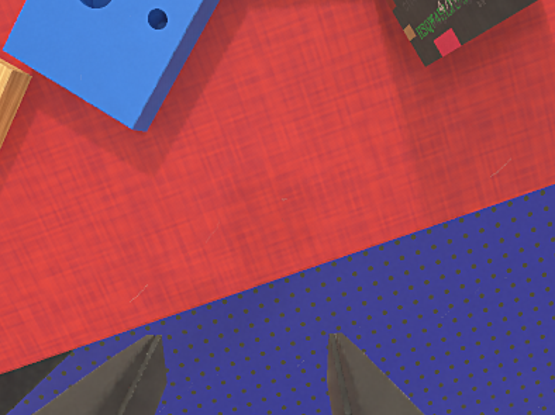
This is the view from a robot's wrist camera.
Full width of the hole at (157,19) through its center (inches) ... 0.4
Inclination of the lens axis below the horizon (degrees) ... 82
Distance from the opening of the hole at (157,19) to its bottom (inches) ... 0.6
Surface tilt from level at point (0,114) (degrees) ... 89
